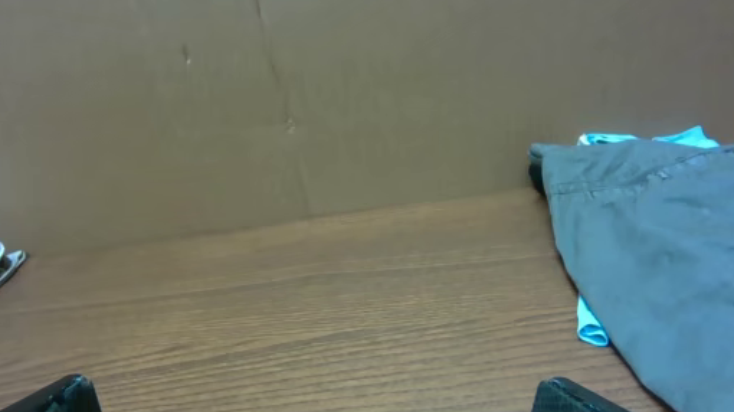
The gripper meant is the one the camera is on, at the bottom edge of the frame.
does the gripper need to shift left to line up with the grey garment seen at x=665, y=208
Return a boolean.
False

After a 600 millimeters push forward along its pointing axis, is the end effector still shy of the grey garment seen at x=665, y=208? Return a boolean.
False

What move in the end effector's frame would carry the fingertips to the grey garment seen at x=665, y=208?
301 millimeters right; 77 millimeters down; 300 millimeters forward

